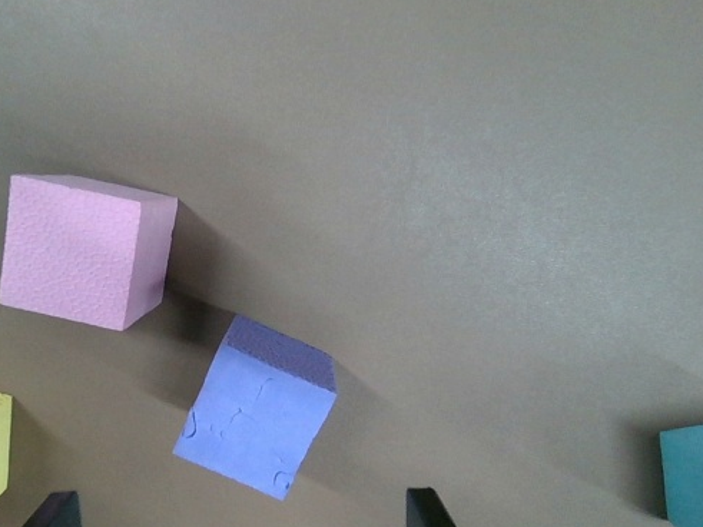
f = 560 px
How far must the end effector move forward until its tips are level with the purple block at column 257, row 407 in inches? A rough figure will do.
roughly 4 inches
